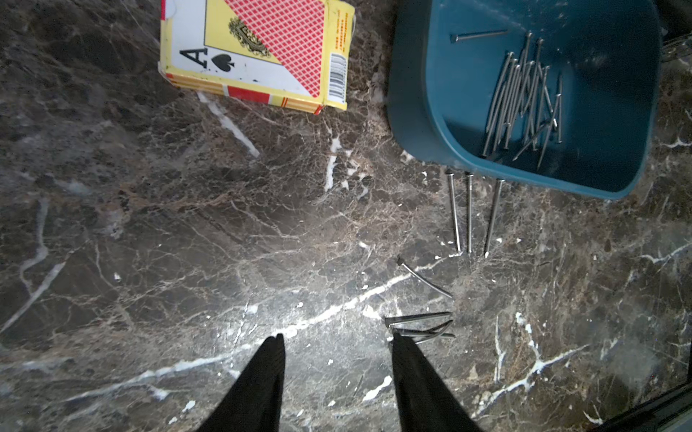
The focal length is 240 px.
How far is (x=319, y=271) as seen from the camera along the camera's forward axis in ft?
0.613

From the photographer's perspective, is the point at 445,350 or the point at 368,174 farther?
the point at 445,350

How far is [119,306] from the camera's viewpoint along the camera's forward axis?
145 millimetres

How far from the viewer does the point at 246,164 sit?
0.164 m

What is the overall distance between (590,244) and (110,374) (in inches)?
19.21

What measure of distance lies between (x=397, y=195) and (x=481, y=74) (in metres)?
0.136

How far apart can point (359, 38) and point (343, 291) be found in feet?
0.608

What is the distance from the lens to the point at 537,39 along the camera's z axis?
0.803 feet

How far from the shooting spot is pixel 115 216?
14.2cm

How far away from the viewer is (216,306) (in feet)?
0.537

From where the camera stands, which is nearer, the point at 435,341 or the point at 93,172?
the point at 93,172

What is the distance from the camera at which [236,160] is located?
16.2 cm

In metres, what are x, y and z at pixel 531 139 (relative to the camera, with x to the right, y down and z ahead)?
(0.196, -0.068, 0.248)

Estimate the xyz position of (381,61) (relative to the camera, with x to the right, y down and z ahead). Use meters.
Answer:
(0.033, -0.111, 0.194)

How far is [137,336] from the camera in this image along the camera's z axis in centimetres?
14.9

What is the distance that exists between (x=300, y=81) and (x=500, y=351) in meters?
0.316

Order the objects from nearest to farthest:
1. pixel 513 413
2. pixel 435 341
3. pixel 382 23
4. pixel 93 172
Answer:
pixel 93 172 < pixel 382 23 < pixel 435 341 < pixel 513 413

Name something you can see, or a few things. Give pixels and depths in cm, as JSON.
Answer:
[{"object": "bent nail", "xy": [422, 279], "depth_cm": 21.8}, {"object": "card box", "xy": [258, 52], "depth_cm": 14.5}, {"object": "desktop", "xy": [187, 243], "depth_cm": 15.6}, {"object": "nails", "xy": [524, 94], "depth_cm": 24.6}]
